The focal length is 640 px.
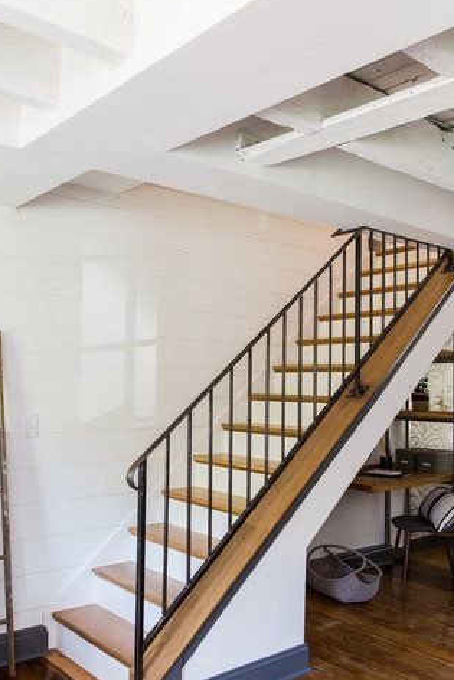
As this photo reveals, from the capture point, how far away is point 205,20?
1.49 m

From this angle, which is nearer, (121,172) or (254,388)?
(121,172)

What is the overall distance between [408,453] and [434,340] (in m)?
1.64

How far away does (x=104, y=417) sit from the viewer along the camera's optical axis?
3485 mm

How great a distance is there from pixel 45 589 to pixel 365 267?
10.7 ft

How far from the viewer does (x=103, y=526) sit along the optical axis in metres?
3.45

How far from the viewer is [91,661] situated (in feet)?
9.71

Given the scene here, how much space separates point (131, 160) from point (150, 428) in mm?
1743

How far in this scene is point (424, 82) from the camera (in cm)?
196

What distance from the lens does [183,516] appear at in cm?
358

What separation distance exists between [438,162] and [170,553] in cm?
223

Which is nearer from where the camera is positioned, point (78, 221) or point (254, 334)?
point (78, 221)

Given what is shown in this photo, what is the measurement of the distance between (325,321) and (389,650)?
2183 mm

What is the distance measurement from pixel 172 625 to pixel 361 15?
7.71 feet

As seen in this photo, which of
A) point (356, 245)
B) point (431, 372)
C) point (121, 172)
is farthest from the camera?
point (431, 372)

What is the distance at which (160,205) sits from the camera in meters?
3.78

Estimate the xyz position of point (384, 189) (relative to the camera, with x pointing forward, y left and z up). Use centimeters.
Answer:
(307, -74, 71)

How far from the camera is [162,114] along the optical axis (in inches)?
77.0

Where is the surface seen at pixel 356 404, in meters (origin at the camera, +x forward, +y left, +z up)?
(3.29, -0.67, -0.33)

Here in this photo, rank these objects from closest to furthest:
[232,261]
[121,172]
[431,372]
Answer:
1. [121,172]
2. [232,261]
3. [431,372]

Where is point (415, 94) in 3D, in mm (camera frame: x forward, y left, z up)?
(1967, -568, 737)

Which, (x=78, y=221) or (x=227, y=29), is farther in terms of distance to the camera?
(x=78, y=221)

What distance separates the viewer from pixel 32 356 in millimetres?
3253
